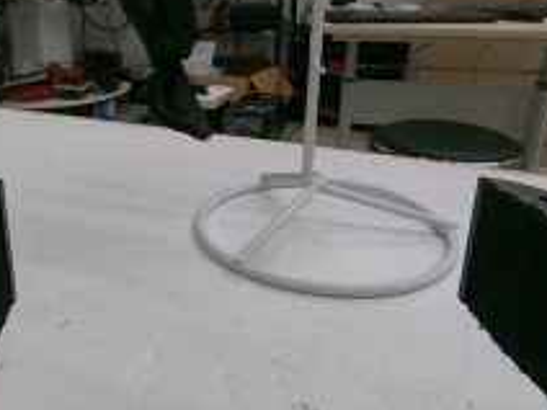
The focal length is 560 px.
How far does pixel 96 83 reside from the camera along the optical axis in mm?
2498

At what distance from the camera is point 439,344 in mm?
230

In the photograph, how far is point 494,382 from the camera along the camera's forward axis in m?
0.212

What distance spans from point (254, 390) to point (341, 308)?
0.066 meters

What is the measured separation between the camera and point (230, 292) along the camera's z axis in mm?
252

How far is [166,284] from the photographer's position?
0.831 ft

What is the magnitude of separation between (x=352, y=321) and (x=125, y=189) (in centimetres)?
18.1

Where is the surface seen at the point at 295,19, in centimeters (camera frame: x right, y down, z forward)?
(11.2, -102.4, 312.0)

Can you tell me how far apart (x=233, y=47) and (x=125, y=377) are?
3.117 m

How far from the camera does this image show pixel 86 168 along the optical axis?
0.388m

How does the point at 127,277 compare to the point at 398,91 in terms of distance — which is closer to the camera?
the point at 127,277

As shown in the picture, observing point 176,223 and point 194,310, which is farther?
point 176,223

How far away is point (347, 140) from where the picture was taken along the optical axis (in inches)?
74.65

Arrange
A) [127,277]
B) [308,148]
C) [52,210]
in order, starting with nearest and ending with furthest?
[127,277], [52,210], [308,148]

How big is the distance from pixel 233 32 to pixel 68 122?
8.878 ft

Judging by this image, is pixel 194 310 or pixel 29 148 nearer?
pixel 194 310

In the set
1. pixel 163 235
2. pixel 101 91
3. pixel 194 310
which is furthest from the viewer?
pixel 101 91

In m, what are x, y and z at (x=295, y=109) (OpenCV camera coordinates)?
(0.079, -0.381, 2.273)

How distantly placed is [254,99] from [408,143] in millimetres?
862

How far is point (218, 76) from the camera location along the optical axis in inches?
96.57

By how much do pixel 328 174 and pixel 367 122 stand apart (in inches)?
62.83

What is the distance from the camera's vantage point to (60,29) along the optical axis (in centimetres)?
269.2

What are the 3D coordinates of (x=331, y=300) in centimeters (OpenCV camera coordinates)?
(2.4, 4.1, 25.3)
